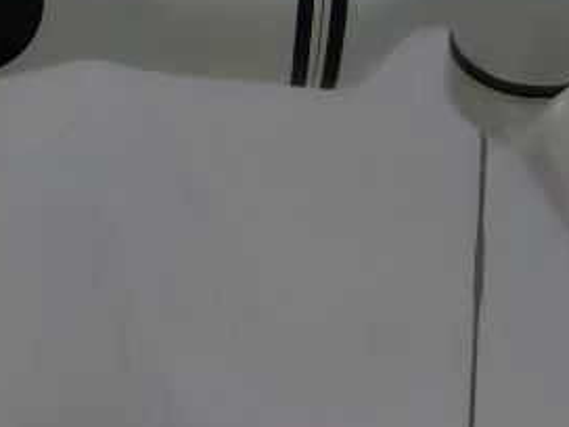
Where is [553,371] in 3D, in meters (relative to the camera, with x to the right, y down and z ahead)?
(0.177, 0.104, 0.830)

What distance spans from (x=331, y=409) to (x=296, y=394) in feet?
0.084

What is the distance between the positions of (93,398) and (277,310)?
0.442 feet

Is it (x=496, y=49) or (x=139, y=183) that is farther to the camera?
(x=139, y=183)

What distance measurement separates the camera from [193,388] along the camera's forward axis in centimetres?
83.3

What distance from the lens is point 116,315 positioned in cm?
82.9

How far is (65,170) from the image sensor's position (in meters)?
0.824

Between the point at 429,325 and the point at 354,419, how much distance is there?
0.262 feet

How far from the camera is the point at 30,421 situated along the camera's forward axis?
83.4 cm

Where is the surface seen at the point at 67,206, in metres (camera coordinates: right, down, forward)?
(-0.141, -0.005, 0.825)

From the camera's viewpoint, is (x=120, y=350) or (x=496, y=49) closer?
(x=496, y=49)

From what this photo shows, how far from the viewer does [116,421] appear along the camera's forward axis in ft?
2.736

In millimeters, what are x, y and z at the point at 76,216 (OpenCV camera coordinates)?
(-136, 2, 826)

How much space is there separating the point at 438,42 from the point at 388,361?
210mm

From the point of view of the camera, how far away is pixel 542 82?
0.514 meters

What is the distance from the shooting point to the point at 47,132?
82.2 cm

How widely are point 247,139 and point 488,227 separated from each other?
0.547 ft

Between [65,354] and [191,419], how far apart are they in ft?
0.305

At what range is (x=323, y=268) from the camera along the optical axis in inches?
32.56

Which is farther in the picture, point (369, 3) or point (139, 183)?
point (139, 183)

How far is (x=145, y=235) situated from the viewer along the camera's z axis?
2.711 ft
